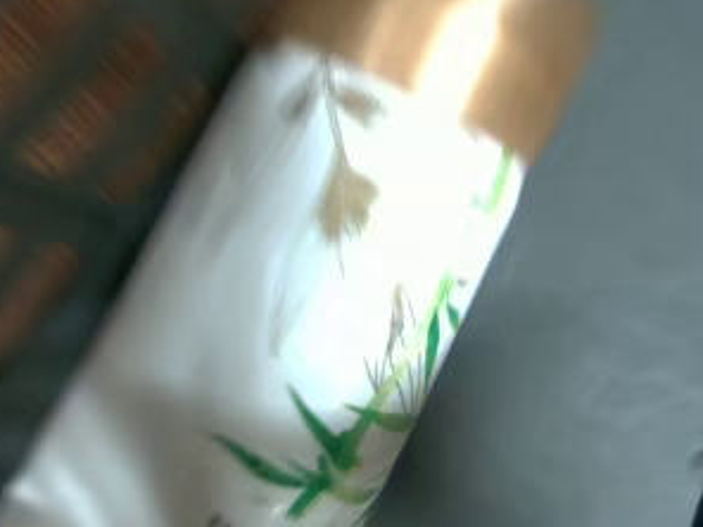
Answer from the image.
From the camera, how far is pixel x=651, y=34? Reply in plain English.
From the viewpoint of this photo, pixel x=651, y=34 is 0.157 m away.
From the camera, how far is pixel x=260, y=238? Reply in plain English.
From the viewpoint of this photo, pixel x=260, y=238 is 0.122 m away.
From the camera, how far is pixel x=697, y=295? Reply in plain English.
From the viewpoint of this photo, pixel x=697, y=295 is 0.155 m away.
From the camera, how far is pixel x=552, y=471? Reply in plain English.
From the viewpoint of this photo, pixel x=552, y=471 is 0.156 m away.
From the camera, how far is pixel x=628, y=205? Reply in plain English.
From the viewpoint of this photo, pixel x=628, y=205 is 0.156 m away.
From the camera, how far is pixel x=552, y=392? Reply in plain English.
From the viewpoint of this photo, pixel x=552, y=392 is 0.157 m away.
